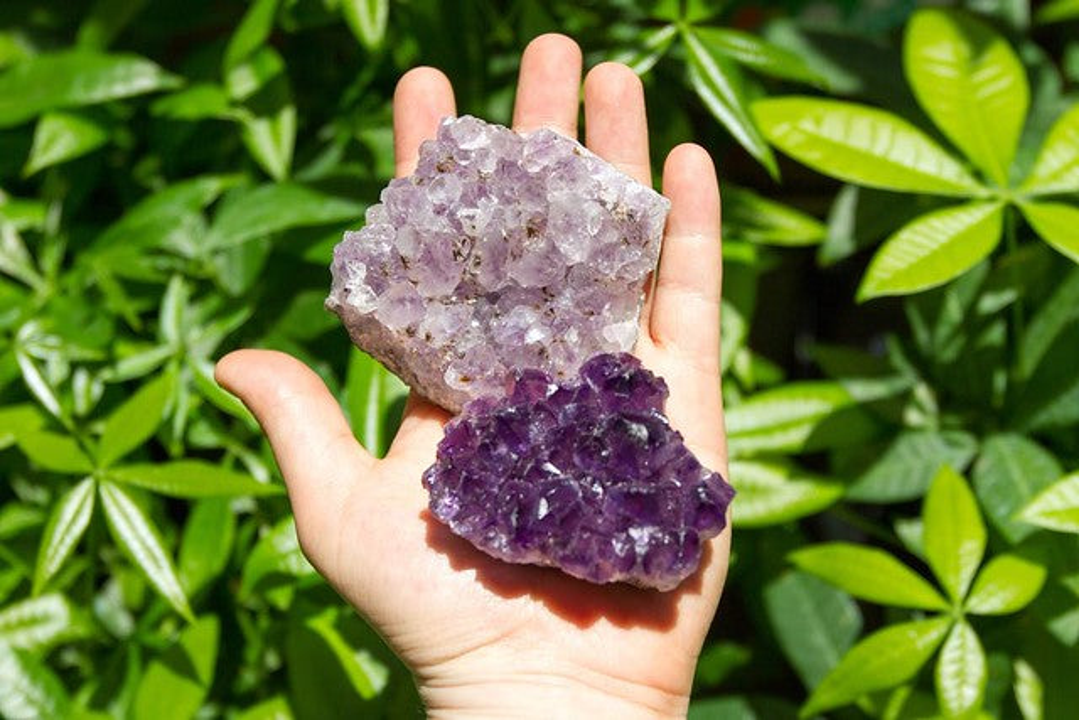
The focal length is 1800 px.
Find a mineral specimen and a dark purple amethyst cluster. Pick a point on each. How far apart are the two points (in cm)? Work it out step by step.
Mineral specimen: pixel (498, 262), depth ≈ 49.6 cm
Dark purple amethyst cluster: pixel (579, 476), depth ≈ 46.4 cm
Difference in the image plane ≈ 6.1 cm
Depth difference = 49.6 - 46.4 = 3.2 cm
Distance = sqrt(difference in the image plane^2 + depth difference^2) = sqrt(6.1^2 + 3.2^2) = 6.9 cm
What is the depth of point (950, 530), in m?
0.515
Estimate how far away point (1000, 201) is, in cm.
51.5
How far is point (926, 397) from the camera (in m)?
0.591
